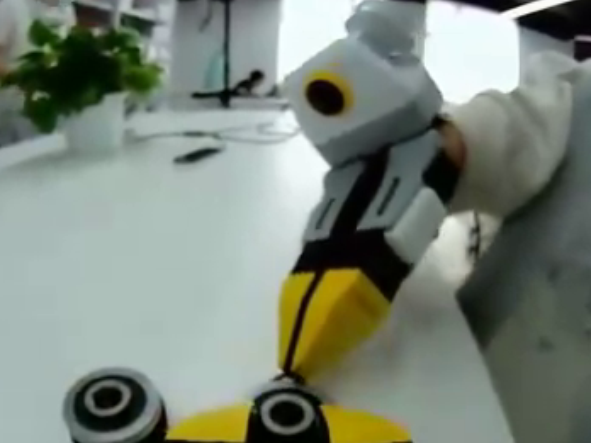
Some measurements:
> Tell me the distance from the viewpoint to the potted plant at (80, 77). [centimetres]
Roughly 57.2 centimetres from the viewpoint.
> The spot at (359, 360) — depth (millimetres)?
175 millimetres.
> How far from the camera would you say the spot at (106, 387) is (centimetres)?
About 11.9 centimetres.
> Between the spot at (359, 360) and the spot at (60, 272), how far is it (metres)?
Around 0.223 metres.
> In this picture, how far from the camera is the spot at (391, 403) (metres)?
It's about 0.147 metres away.
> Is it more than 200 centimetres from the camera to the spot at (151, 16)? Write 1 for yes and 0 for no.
1
